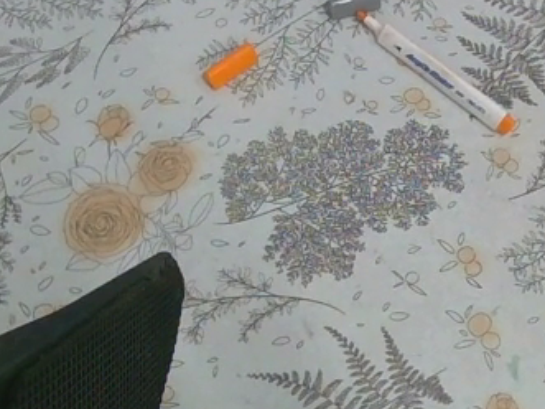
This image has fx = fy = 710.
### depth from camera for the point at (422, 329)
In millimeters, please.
The point at (422, 329) sits about 351 millimeters away.

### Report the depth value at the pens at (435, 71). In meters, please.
0.389 meters from the camera.

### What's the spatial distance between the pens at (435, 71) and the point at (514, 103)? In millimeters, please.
That's roughly 50 millimeters.

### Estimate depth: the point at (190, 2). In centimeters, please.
It's 42.1 centimeters away.

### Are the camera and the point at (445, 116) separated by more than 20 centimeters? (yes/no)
Yes

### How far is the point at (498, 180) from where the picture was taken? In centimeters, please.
Depth: 37.4 centimeters.

